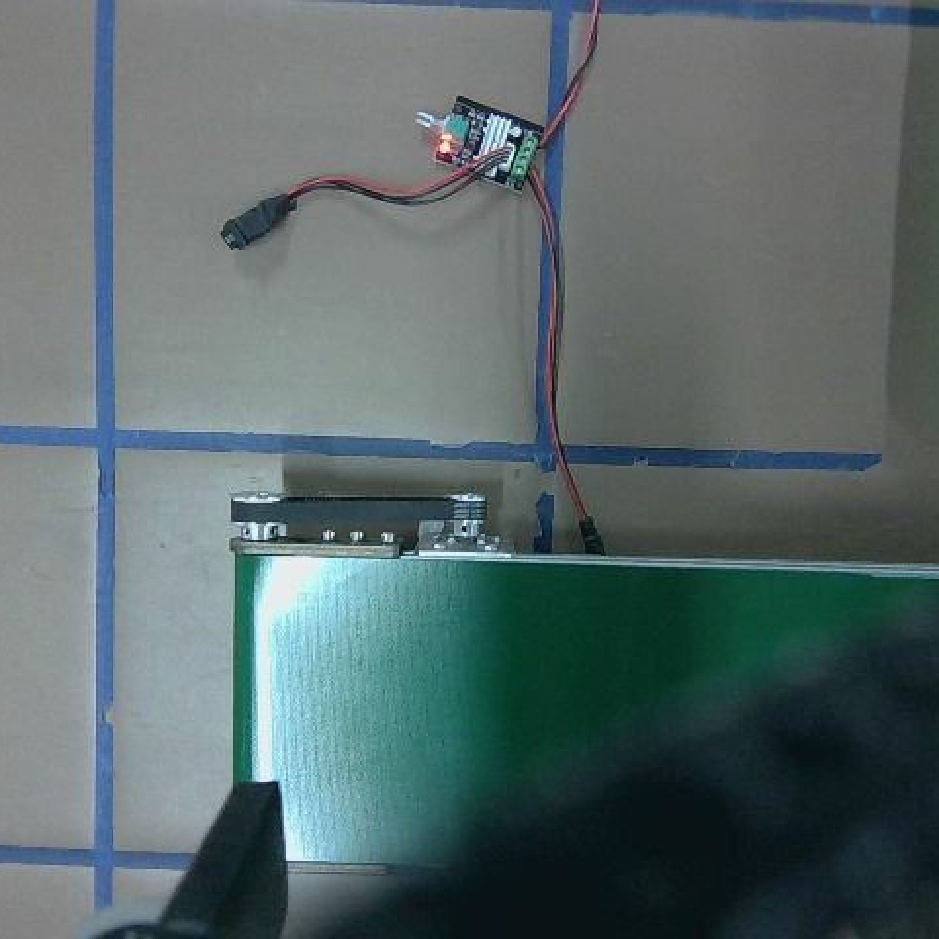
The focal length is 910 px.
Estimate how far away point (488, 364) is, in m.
0.49
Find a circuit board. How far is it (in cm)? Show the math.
Location: (478, 128)
Opposite edges: (443, 126), (533, 159)
Size in the image = sqrt((533 - 443)^2 + (159 - 126)^2) = 96 px
Real size: about 5.1 cm
Distance from the camera = focal length * real size / size in the image = 910 * 5.1 / 96 = 48.3 cm
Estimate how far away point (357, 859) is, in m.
0.44
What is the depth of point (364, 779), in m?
0.44
